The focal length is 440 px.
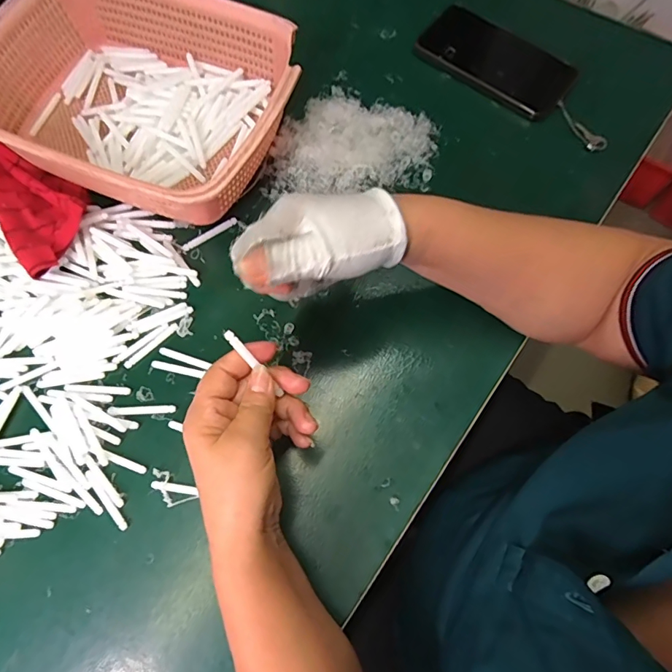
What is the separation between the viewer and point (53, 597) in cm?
31.5

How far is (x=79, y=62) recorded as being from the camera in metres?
0.497

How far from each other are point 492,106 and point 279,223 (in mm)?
334

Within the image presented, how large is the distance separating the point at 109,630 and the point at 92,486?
11.2 cm

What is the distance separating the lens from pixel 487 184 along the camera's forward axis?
19.85 inches

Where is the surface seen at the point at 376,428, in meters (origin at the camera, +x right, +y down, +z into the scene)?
(0.033, 0.081, 0.376)

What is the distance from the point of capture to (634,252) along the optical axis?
0.366 meters

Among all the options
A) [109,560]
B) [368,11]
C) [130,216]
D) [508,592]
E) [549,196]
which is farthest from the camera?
[368,11]

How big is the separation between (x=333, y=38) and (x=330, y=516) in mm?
509

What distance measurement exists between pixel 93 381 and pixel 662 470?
16.08 inches

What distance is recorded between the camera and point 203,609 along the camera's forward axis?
31.7 centimetres

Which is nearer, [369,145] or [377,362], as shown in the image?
[377,362]

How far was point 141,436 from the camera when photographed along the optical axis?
1.194ft

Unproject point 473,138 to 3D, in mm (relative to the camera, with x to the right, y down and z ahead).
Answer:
(139, -199, 496)

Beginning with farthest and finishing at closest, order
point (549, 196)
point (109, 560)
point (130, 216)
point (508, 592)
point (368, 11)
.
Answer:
point (368, 11) > point (549, 196) > point (130, 216) > point (109, 560) > point (508, 592)

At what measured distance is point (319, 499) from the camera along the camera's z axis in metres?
0.350

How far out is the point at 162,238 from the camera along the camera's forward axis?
17.10 inches

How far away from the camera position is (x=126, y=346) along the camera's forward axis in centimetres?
39.1

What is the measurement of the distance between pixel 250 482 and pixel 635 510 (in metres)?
0.203

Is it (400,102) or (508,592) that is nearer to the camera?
(508,592)

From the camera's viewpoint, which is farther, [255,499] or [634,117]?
[634,117]

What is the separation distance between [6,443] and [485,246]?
418 mm

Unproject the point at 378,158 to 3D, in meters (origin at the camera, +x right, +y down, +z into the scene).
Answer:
(0.039, -0.169, 0.461)
